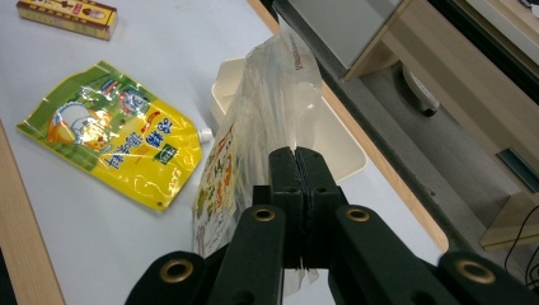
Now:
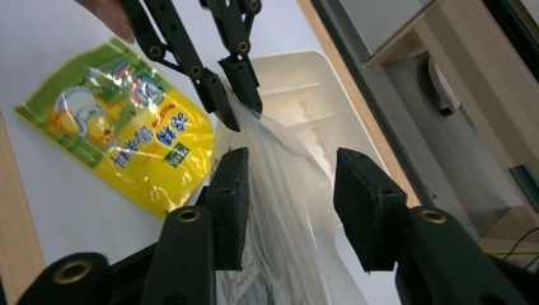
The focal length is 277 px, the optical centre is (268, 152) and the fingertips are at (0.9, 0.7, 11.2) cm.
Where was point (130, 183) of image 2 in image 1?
[124, 181]
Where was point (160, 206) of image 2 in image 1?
[154, 199]
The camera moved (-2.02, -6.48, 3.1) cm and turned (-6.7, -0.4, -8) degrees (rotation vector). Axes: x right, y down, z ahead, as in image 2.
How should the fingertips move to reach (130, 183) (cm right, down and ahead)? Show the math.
In image 1: (124, 181)
Lens distortion: small
Corrected for the turn = (124, 181) rotated by (6.7, 0.4, 8) degrees = (126, 129)
Shift in y = 129 − 183 = -54 px
Pixels from centre = 129 − 152 = -23 px
Depth = (focal length × move down − pixels from centre × move ahead) / shift = (277 × (-6.48) − (-23) × 3.1) / (-54) = (-1794.96 − (-71.3)) / (-54) = -1723.66 / (-54) = 31.9 cm
Right of the camera ≈ -16.0 cm
Down from the camera ≈ 3.7 cm
From the fingertips = (right, down, depth) − fingertips = (-16.0, 3.7, 31.9) − (0.9, 0.7, 11.2) = (-16.9, 3.0, 20.7) cm
Would closing now pinch that exact spot? no
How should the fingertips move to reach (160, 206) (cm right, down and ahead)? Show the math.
In image 1: (154, 199)
Lens distortion: small
Corrected for the turn = (154, 199) rotated by (6.7, 0.4, 8) degrees = (154, 150)
Shift in y = 150 − 206 = -56 px
Pixels from centre = 150 − 152 = -2 px
Depth = (focal length × move down − pixels from centre × move ahead) / shift = (277 × (-6.48) − (-2) × 3.1) / (-56) = (-1794.96 − (-6.2)) / (-56) = -1788.76 / (-56) = 31.9 cm
Right of the camera = (x − centre x) × depth / focal length = (160 − 268) × 31.9 / 277 = -12.4 cm
Down from the camera = (y − centre y) × depth / focal length = (206 − 152) × 31.9 / 277 = 6.2 cm
From the fingertips = (right, down, depth) − fingertips = (-12.4, 6.2, 31.9) − (0.9, 0.7, 11.2) = (-13.3, 5.5, 20.7) cm
Would closing now pinch that exact spot? no
